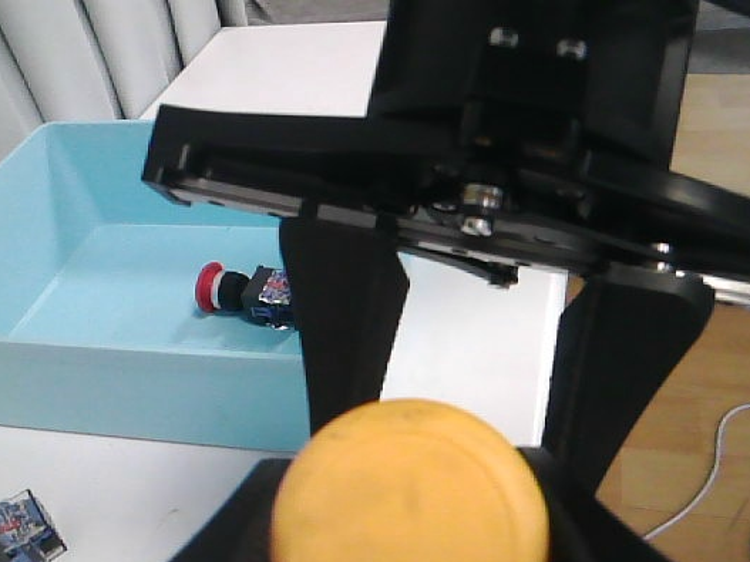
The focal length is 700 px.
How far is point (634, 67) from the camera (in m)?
0.135
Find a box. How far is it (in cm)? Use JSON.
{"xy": [71, 283], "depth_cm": 57.1}
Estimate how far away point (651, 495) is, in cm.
111.1
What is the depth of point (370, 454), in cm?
9.5
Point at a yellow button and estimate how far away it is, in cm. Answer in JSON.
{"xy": [410, 532], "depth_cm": 9.0}
